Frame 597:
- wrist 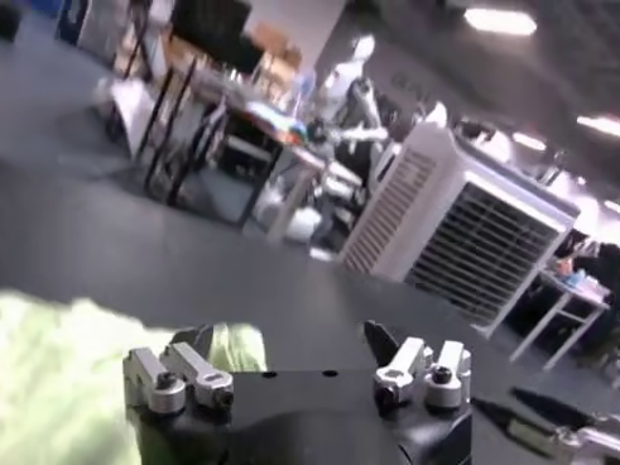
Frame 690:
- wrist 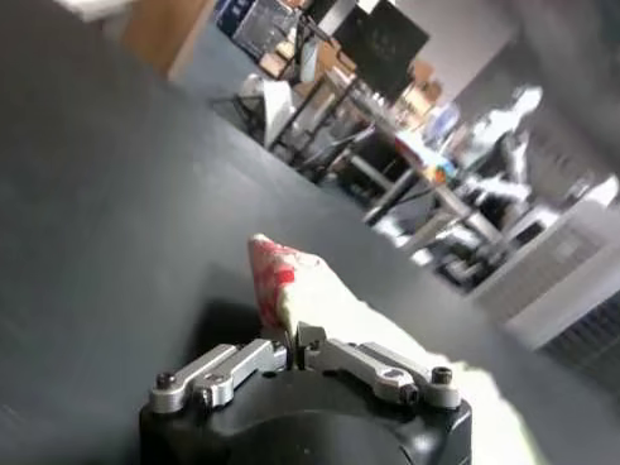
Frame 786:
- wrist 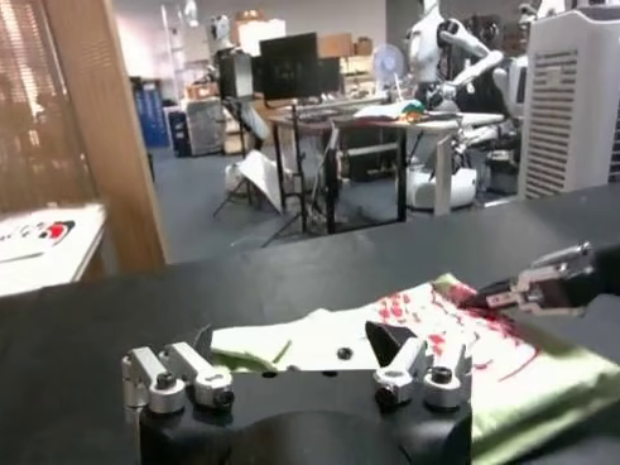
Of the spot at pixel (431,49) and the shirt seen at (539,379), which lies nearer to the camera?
the shirt seen at (539,379)
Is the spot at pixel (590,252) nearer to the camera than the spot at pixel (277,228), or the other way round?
the spot at pixel (590,252)
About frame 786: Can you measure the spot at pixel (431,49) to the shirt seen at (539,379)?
2.89 m
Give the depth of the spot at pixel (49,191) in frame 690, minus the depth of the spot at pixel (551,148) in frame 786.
-1.27 m
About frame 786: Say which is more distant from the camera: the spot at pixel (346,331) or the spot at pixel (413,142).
the spot at pixel (413,142)
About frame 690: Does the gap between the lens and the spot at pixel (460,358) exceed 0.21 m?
yes
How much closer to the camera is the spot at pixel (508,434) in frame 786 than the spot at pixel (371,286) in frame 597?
0.47 m
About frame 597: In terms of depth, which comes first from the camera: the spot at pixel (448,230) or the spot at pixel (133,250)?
the spot at pixel (133,250)
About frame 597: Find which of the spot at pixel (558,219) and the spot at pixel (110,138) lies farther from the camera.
the spot at pixel (110,138)
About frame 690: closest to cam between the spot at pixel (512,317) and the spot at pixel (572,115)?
the spot at pixel (512,317)
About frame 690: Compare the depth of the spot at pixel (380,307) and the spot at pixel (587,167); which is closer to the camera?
the spot at pixel (380,307)
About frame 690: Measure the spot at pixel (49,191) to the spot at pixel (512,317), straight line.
1.52 m
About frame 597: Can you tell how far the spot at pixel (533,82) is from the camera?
5.95 m
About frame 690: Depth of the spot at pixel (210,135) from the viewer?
0.45 m
